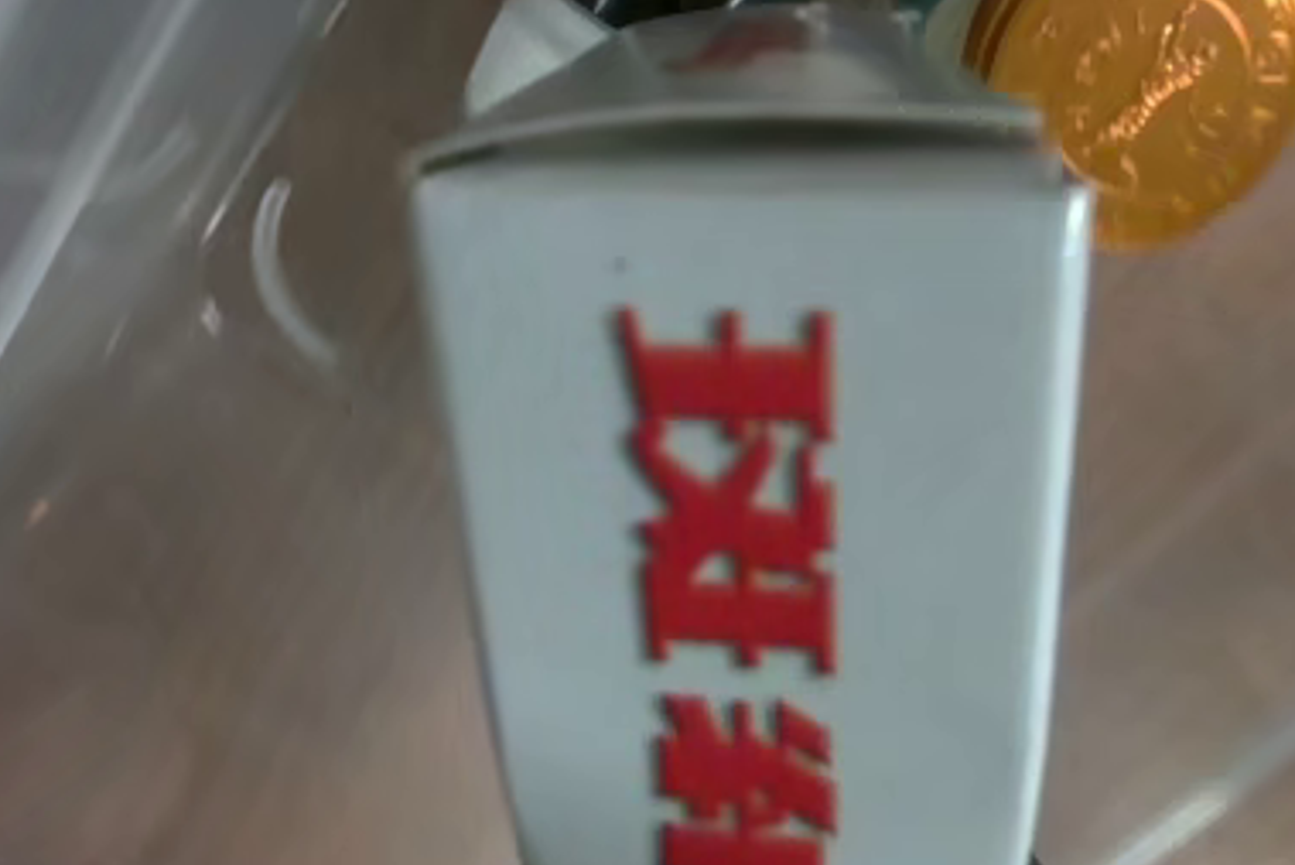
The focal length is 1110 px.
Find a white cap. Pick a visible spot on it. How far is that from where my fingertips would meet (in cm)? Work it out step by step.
Where the fingertips would meet: pixel (782, 775), depth ≈ 9.5 cm
White cap: pixel (541, 32), depth ≈ 13.9 cm
Forward = object depth - fingertip depth = 13.9 - 9.5 = 4.4 cm
Right of the fingertips ≈ -3.1 cm
Down from the fingertips ≈ -7.7 cm
Straight-line distance = sqrt(forward^2 + right^2 + down^2) = sqrt(4.4^2 + (-3.1)^2 + (-7.7)^2) = 9.4 cm
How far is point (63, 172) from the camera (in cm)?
17.2
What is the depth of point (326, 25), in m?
0.166
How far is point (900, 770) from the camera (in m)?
0.066
